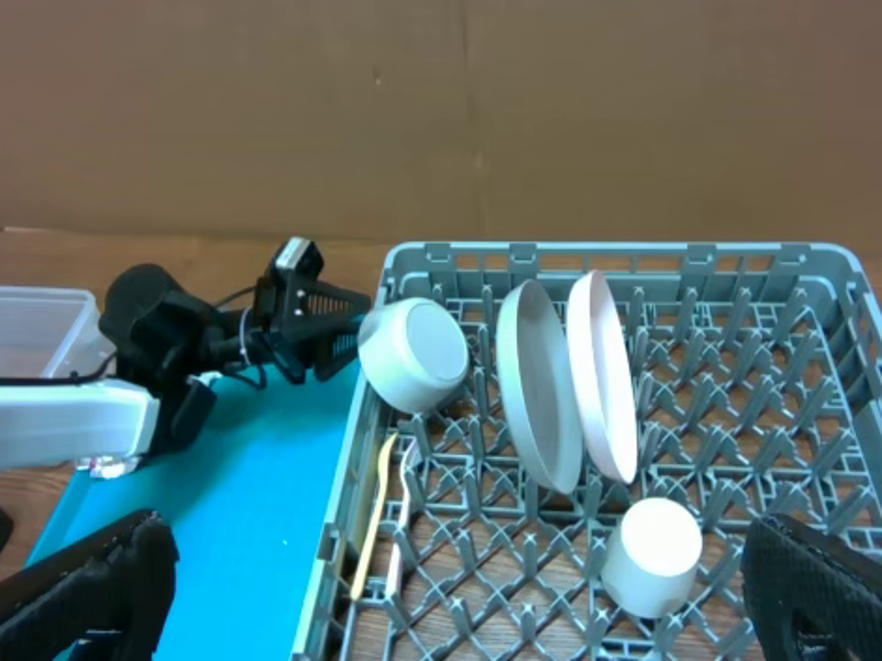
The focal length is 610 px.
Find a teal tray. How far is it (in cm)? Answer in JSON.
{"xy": [235, 491], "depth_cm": 61.9}
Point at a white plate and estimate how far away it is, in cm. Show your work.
Pixel: (547, 411)
Edges: (520, 286), (552, 490)
Apparent size = sqrt((552 - 520)^2 + (490 - 286)^2) = 206 px
True size: about 16.3 cm
Depth = focal length * true size / apparent size = 610 * 16.3 / 206 = 48.3 cm
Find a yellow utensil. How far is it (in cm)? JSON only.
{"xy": [384, 452], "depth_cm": 58.5}
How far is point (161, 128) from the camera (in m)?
0.753
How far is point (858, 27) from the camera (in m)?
0.540
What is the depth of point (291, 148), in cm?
74.5
